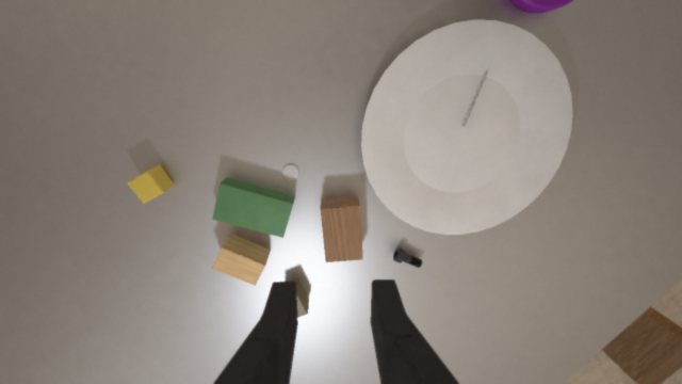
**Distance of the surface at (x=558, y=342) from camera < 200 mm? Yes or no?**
no

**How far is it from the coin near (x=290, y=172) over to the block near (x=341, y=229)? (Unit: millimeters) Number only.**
91

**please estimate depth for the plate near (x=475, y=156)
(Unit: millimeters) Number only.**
376

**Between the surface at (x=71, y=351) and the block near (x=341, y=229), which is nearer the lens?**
block near (x=341, y=229)

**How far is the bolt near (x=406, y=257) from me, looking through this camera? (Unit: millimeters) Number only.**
405

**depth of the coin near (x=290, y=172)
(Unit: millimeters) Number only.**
375

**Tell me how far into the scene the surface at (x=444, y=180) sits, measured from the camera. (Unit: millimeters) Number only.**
385

